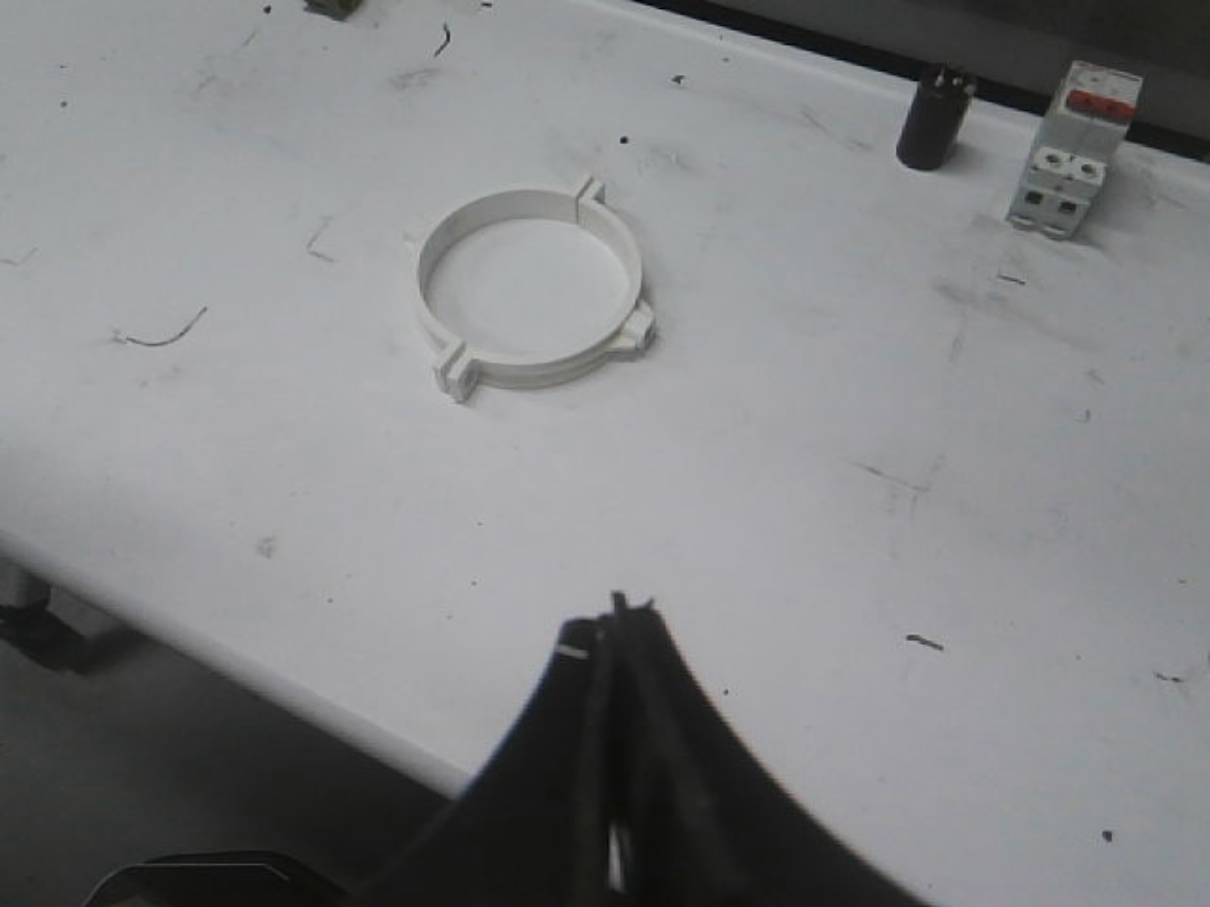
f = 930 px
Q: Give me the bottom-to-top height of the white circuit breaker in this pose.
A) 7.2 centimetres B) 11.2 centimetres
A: A
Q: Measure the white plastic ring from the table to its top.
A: 2.0 centimetres.
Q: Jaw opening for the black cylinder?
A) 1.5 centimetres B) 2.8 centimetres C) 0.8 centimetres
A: B
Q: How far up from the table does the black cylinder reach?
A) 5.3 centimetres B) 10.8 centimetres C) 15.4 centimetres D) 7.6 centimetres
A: A
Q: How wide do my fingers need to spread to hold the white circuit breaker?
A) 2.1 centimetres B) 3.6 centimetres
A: B
